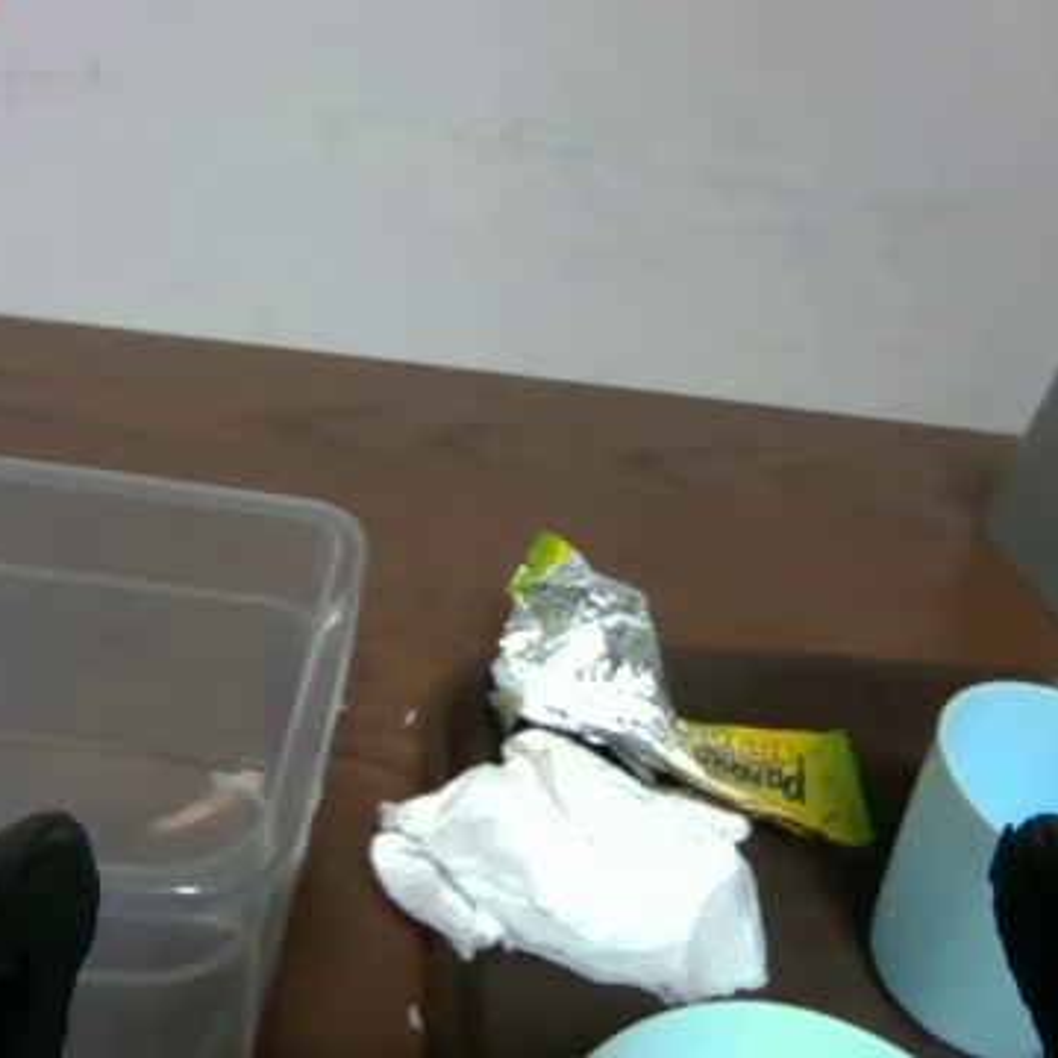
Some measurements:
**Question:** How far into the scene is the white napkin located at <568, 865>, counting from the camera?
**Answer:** That's 27.4 centimeters.

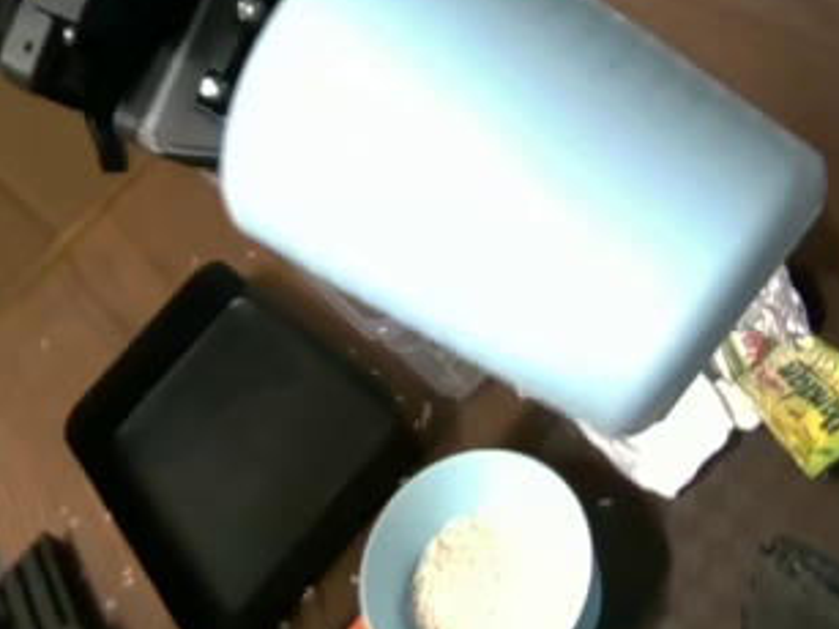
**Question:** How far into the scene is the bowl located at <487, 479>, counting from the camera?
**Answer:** That's 45.3 centimeters.

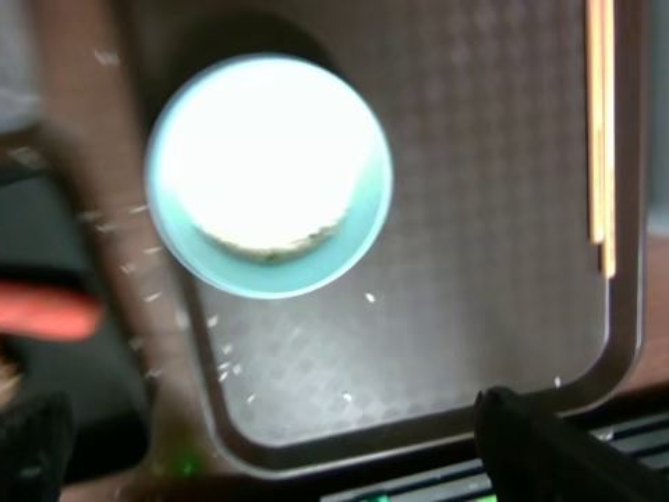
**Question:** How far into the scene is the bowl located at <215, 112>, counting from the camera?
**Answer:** That's 22.9 centimeters.

